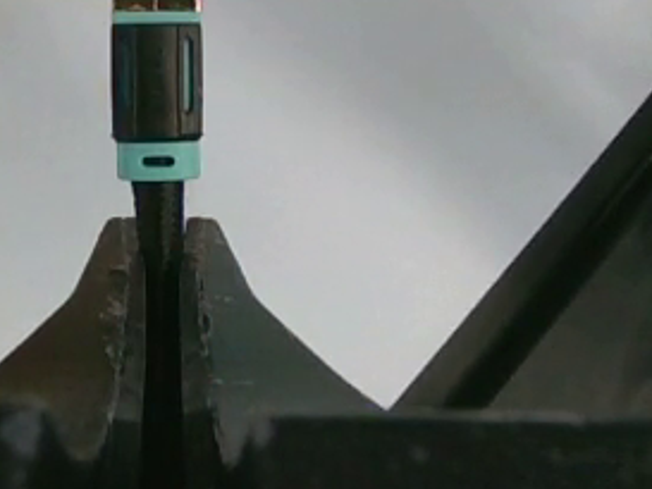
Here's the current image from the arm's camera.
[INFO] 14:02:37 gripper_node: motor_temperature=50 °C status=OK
- The spot at pixel (x=180, y=32) — depth? Use a full sentence.
- In this image, the depth of the spot at pixel (x=180, y=32) is roughly 11.9cm.
- How far away from the viewer does the black lead at (x=161, y=335) sit? Use a full sentence.
- Looking through the camera, the black lead at (x=161, y=335) is about 10.3cm away.
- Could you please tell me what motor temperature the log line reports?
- The log line reports a motor temperature of 50 °C.
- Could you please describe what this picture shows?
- A black cable with a black and teal connector stands upright between two dark gripper jaws, against a plain pale grey background with a dark slanted shape on the right.
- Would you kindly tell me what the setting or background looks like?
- The background is a plain, blurry pale grey surface, and the wider setting can't be made out.
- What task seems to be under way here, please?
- The gripper seems to be holding a cable by its cord, perhaps to move it or plug it in.
